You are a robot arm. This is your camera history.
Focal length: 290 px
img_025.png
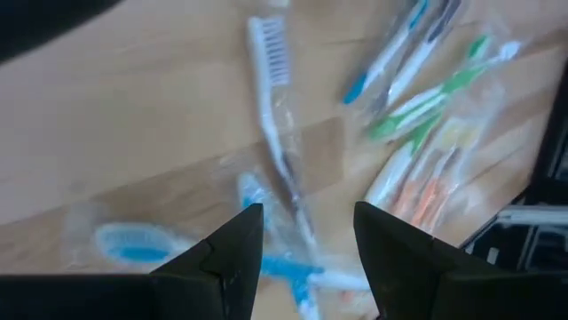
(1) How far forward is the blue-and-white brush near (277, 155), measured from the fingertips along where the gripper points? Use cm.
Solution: ~5.6 centimetres
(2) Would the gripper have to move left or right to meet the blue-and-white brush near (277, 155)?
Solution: left
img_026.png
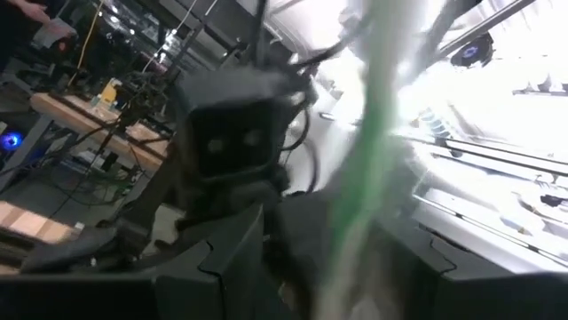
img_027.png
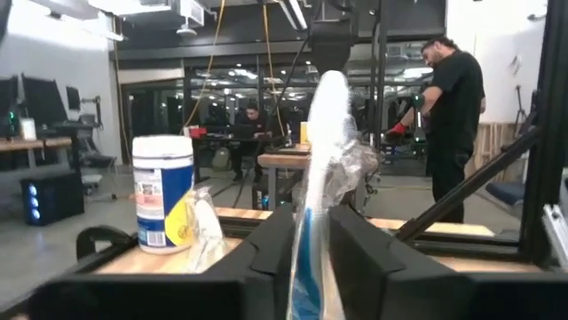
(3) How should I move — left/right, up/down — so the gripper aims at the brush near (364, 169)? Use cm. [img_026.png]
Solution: 0.8 centimetres right / 3.2 centimetres up
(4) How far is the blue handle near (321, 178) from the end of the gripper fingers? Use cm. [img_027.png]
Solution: ~1.5 centimetres
